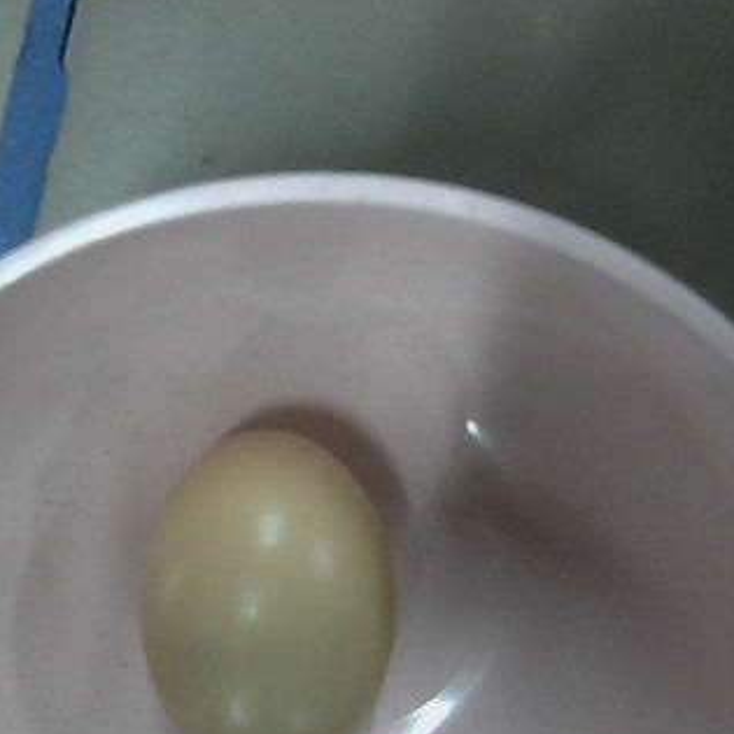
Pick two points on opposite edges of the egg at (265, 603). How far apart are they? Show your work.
True size ≈ 4.1 cm
Edges: (143, 603), (394, 603)
Size in the image = 394 − 143 = 251 px
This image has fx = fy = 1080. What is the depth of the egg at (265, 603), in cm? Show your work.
Distance from the camera = focal length × true size ÷ size in the image = 1080 × 4.1 ÷ 251 = 17.6 cm
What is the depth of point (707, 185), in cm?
18.7
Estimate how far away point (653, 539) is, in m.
0.170
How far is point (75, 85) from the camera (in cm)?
18.7
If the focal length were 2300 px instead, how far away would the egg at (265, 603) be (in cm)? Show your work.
Distance from the camera = focal length × true size ÷ size in the image = 2300 × 4.1 ÷ 251 = 37.6 cm
